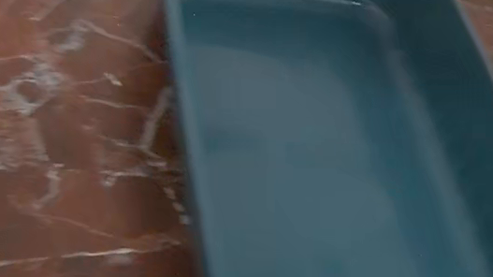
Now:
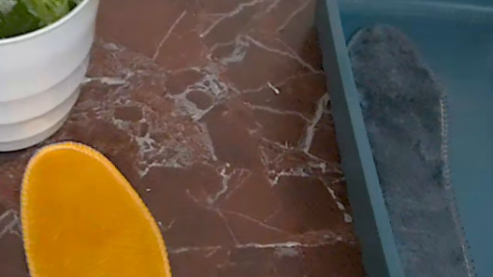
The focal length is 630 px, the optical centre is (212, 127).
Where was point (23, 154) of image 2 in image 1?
out of view
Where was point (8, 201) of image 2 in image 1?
out of view
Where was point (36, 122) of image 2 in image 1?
out of view
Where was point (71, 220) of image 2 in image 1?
out of view
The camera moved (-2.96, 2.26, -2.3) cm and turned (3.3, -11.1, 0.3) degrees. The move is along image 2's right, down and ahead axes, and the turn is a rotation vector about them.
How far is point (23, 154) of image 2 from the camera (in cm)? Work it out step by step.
In image 1: out of view, so can't triangulate
Depth by eye ~ 41.2 cm
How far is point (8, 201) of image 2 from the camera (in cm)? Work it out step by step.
In image 1: out of view, so can't triangulate
Depth by eye ~ 39.3 cm
